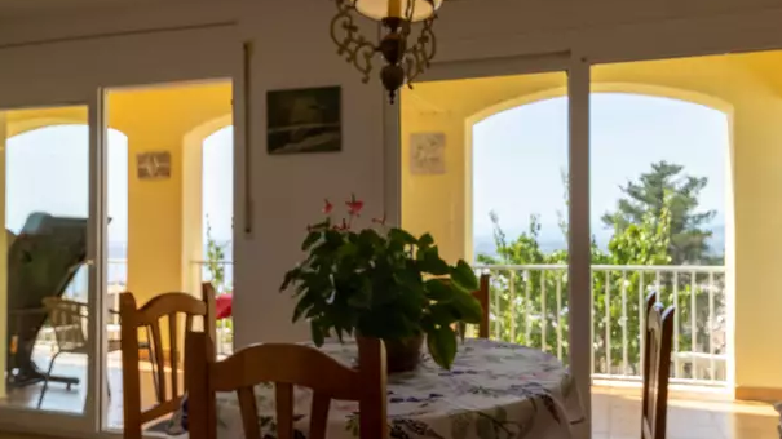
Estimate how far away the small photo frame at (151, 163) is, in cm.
565.6
